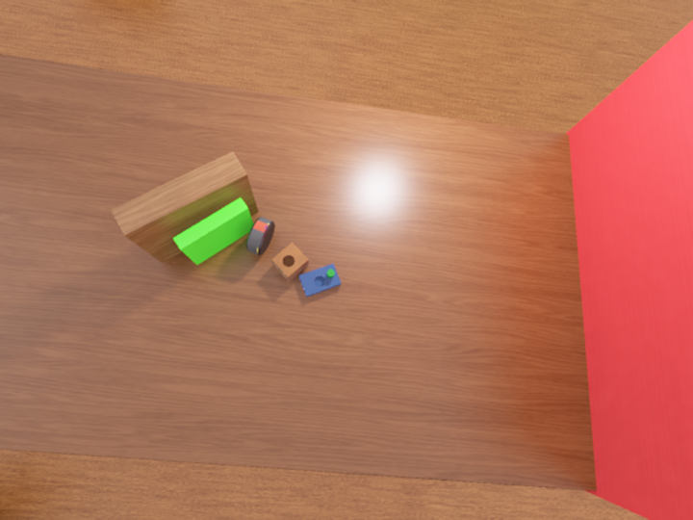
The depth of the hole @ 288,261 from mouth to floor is 2 cm.
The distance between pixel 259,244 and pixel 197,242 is 13 cm.
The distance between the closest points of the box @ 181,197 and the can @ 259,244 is 4 cm.
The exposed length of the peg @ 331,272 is 2 cm.
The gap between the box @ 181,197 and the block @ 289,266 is 12 cm.
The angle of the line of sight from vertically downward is 16 degrees.
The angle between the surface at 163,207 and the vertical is 90 degrees.
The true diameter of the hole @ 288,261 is 3 cm.
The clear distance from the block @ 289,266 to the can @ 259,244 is 3 cm.
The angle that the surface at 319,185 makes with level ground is 0 degrees.
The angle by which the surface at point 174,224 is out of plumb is 0 degrees.
